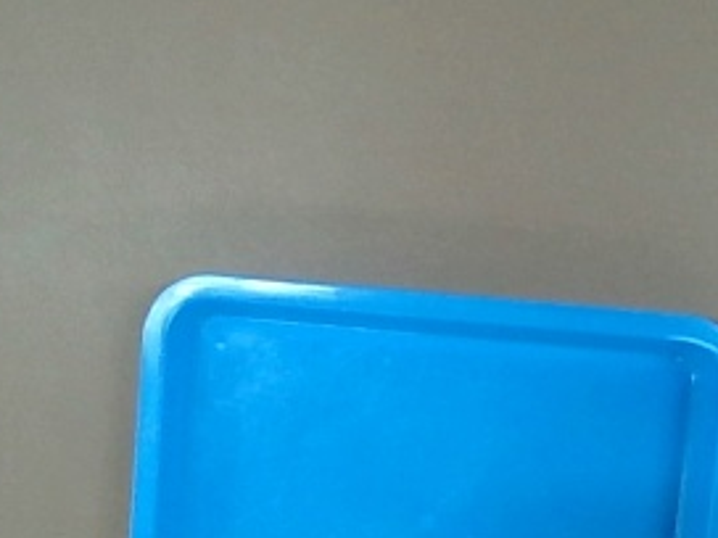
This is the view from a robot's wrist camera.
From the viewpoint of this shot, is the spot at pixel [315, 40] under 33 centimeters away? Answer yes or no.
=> no
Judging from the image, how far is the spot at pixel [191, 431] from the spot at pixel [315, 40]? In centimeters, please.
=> 23.3
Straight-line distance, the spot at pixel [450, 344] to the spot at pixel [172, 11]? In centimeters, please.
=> 24.5
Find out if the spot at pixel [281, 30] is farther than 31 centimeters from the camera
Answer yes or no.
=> yes
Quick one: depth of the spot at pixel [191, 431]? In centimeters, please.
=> 59.0
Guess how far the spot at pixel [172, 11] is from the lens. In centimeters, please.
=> 59.9
